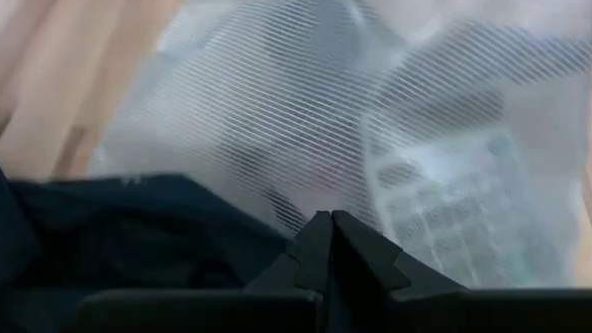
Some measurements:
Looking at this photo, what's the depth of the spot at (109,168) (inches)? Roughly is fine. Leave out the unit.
9
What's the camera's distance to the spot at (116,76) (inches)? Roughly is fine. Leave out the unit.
11
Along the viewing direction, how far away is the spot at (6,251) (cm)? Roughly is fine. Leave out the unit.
17
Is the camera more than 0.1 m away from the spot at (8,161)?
Yes.
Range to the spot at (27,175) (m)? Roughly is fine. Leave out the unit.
0.23
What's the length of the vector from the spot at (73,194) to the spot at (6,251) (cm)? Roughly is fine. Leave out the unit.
4
